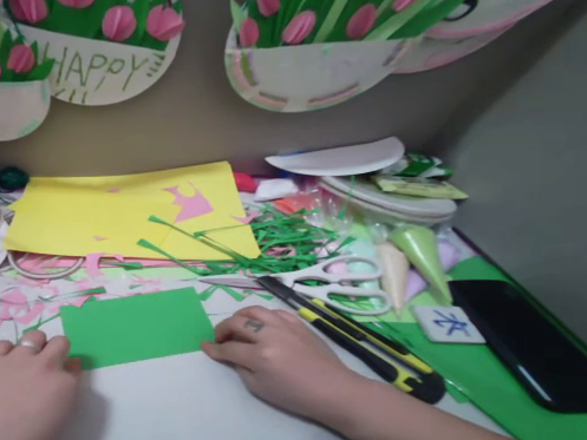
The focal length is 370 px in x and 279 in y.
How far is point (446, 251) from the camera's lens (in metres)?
0.541

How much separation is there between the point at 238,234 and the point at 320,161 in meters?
0.188

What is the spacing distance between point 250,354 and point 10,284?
259 millimetres

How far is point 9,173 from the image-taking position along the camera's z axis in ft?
1.401

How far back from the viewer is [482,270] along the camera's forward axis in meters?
0.568

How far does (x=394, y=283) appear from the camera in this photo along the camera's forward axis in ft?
1.604

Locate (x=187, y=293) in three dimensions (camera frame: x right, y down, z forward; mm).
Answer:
(-104, 103, 390)

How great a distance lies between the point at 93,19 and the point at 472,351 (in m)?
0.560

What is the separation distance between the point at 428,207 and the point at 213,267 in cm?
27.7

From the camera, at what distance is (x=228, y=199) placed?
52.0cm

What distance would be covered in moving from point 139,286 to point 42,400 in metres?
0.203

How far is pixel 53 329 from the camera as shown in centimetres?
29.4

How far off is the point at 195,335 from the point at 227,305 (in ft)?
0.195

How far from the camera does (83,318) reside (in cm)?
31.5

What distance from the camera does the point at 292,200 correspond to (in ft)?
1.835

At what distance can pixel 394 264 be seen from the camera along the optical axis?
50.3cm

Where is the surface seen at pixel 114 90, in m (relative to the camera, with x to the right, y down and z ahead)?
(-0.186, -0.195, 0.395)

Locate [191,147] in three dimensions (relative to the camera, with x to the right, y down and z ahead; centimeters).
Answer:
(-14.3, -14.6, 56.3)
